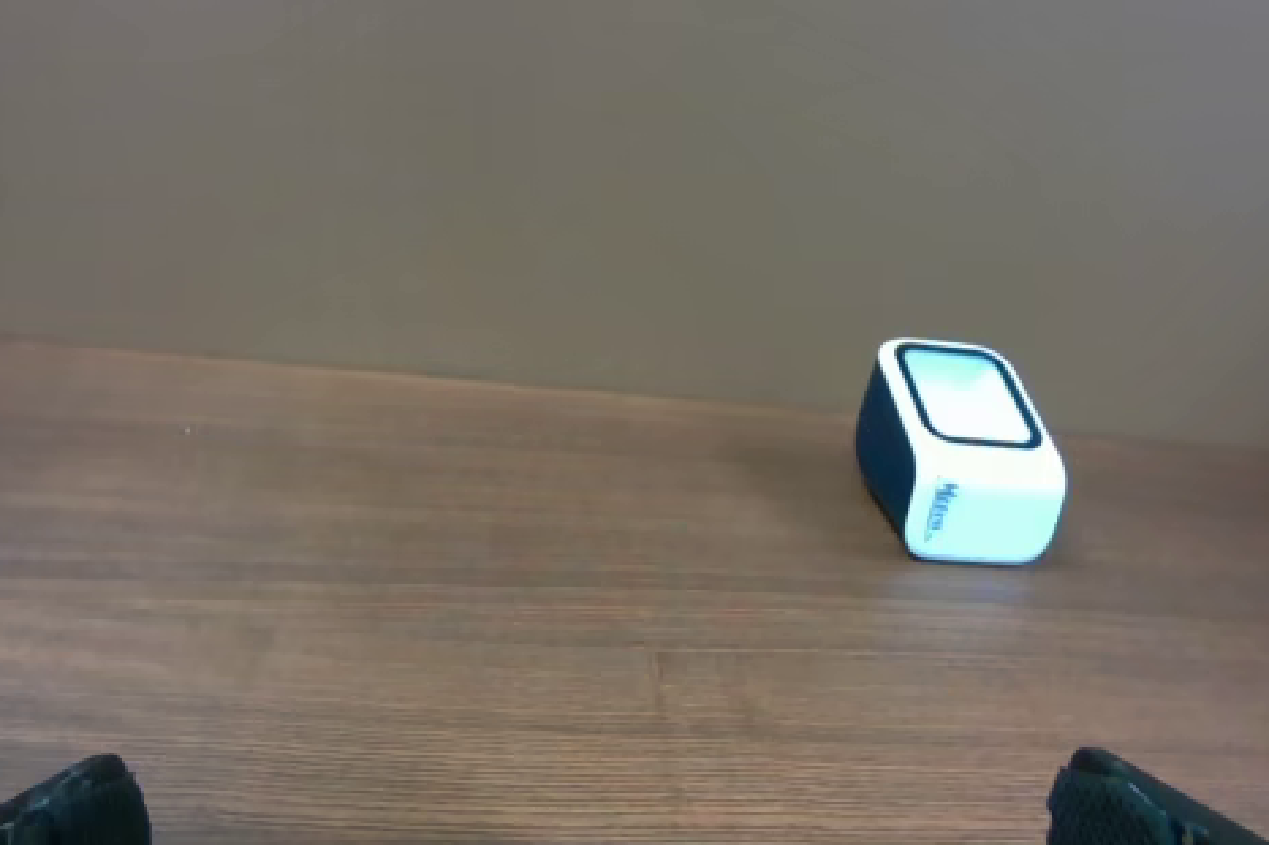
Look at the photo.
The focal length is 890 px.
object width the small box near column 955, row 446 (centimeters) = 11.2
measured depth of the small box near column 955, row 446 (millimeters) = 466
